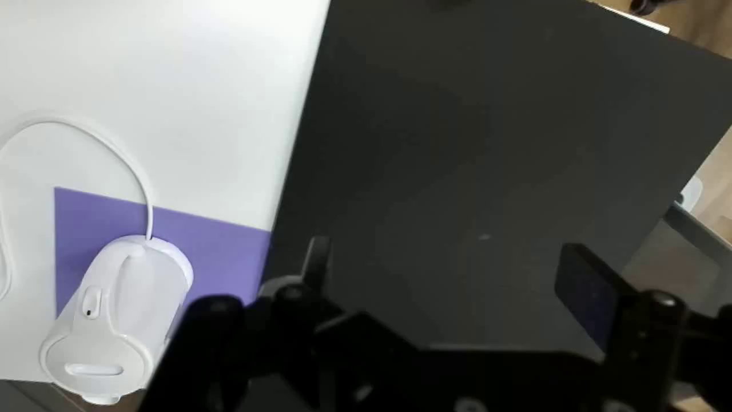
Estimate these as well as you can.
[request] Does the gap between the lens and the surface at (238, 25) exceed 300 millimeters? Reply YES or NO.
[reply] YES
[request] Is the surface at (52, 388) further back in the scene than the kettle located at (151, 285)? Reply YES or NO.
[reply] YES
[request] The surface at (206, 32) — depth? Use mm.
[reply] 487 millimeters
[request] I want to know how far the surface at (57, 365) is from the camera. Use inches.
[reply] 18.9 inches
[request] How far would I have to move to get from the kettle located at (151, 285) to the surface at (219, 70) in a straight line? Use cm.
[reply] 28.9 centimeters
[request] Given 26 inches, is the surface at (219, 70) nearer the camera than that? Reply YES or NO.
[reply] YES
